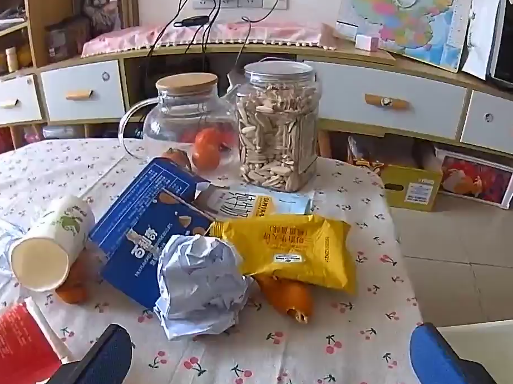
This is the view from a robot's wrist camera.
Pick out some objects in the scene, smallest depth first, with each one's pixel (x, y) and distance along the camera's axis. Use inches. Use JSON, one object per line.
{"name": "paper cup", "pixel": [44, 258], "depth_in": 9.5}
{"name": "crumpled white paper", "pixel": [202, 288], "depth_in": 9.5}
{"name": "blue cardboard box", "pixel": [132, 234], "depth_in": 10.4}
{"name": "yellow snack package", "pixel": [311, 249], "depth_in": 11.8}
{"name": "glass jar", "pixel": [277, 101], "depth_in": 14.4}
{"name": "glass jar", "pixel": [188, 115], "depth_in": 16.0}

